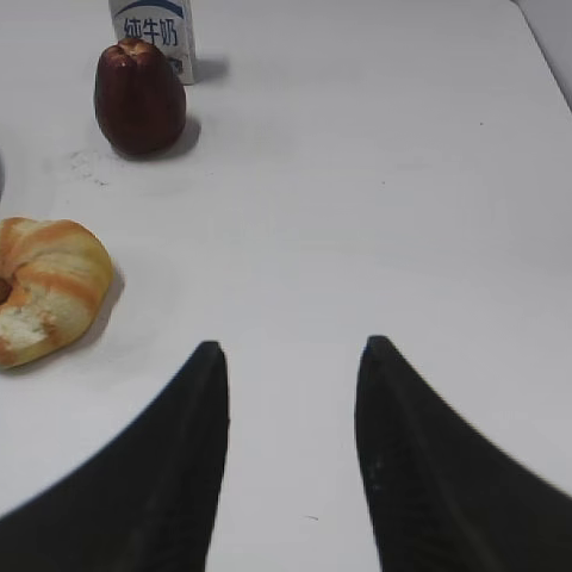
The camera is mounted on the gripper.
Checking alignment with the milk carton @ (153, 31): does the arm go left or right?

left

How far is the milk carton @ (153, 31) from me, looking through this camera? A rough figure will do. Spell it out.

four hundred seventy-six millimetres

